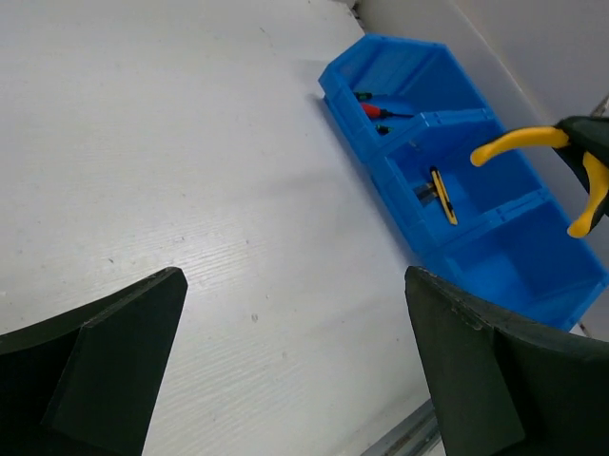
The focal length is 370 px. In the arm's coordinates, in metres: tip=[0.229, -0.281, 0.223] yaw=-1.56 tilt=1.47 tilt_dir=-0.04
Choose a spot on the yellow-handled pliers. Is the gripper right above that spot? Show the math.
Yellow-handled pliers: at (578, 138)
Spot straight below the gripper: (182, 375)
Offset right in the picture ≈ 0.225 m
Offset up in the picture ≈ 0.151 m
Picture right, in the arm's axes = (cos(yaw), sin(yaw)) = (cos(-1.56), sin(-1.56)) = (0.011, -1.000)
Picture up, in the arm's axes = (-sin(yaw), cos(yaw)) = (1.000, 0.011)
Move = offset right × picture right + offset up × picture up = 0.225 × (0.011, -1.000) + 0.151 × (1.000, 0.011) = (0.153, -0.223) m
Goal = tip + move = (0.229, -0.281) + (0.153, -0.223) = (0.382, -0.504) m
Distance to move = √(0.153² + (-0.223)²) = 0.270 m
Lined up (within 0.02 m)? 0.270 ≥ 0.02, so no
